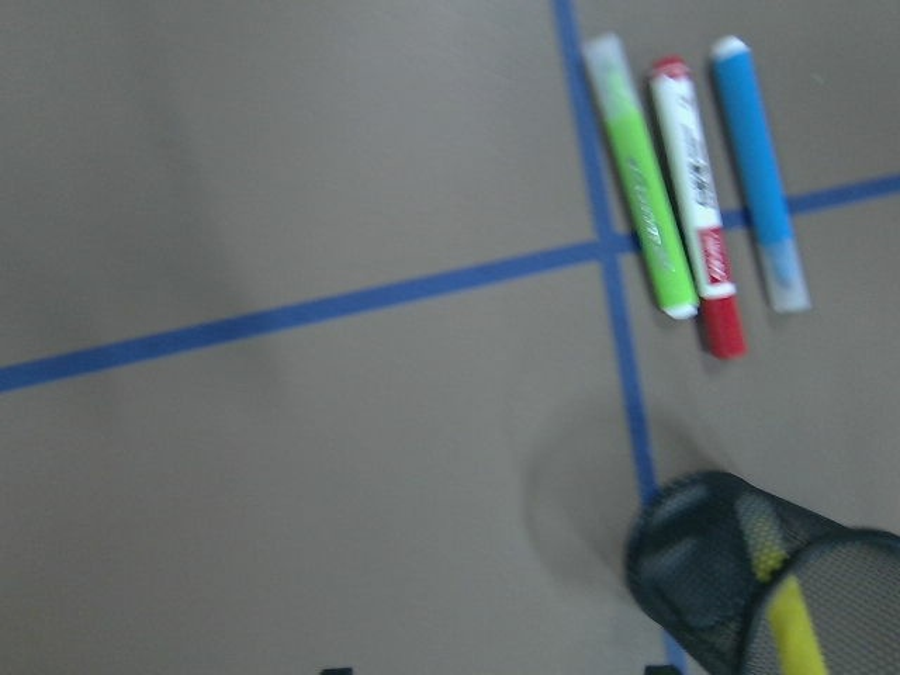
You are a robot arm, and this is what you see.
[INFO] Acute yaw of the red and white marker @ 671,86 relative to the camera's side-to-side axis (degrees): 75
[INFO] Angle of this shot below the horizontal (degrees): 79
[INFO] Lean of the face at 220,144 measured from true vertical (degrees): 90
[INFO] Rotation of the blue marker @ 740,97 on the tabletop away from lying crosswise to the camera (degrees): 71
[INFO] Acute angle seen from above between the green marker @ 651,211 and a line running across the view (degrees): 72
